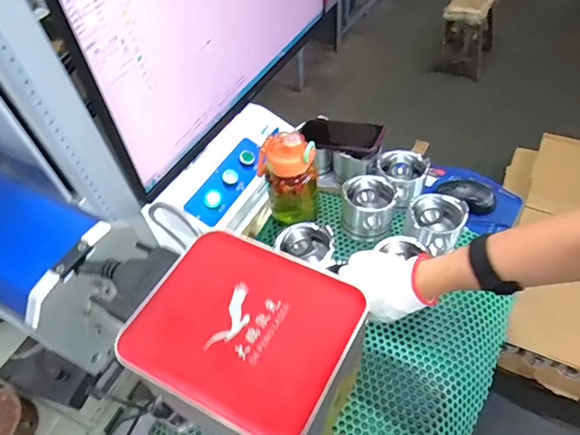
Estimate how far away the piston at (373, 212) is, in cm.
76.9
